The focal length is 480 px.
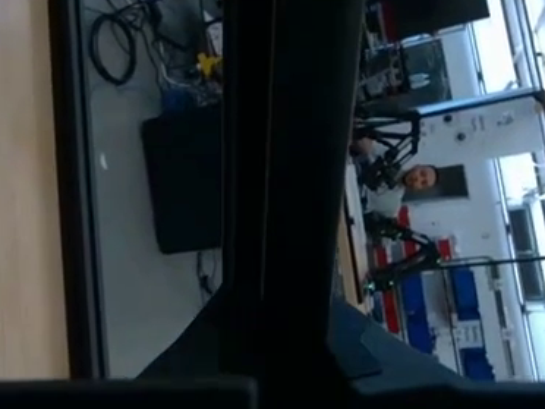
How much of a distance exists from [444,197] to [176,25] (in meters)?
2.51

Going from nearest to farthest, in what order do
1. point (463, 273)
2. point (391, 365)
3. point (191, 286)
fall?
point (391, 365) → point (191, 286) → point (463, 273)

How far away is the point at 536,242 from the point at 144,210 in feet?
10.69

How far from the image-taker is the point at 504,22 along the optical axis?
414.3 cm

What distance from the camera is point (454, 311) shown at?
3.80 meters

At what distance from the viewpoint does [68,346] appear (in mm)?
318

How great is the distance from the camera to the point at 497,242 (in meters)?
3.86

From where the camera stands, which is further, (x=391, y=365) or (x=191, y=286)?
(x=191, y=286)

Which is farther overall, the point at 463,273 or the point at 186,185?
the point at 463,273

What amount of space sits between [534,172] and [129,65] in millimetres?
3275

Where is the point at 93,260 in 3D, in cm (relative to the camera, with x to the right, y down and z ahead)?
(-13.0, 4.0, 33.4)

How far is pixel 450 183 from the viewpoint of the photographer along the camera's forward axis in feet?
12.69

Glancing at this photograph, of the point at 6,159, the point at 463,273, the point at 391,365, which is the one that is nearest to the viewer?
the point at 391,365

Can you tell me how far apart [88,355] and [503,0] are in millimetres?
4686

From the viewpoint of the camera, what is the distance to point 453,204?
12.726 feet

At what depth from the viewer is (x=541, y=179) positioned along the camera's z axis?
3899mm

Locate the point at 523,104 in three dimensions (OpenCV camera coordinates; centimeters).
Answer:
(189.7, -76.1, 383.2)

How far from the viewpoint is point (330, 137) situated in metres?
0.06

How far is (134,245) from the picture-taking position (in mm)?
1930

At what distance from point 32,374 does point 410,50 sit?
4.01 metres

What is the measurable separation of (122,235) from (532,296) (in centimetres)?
351.5

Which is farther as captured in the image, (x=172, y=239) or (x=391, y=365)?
(x=172, y=239)

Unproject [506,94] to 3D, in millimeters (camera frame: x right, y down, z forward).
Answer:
(1768, -841, 3828)
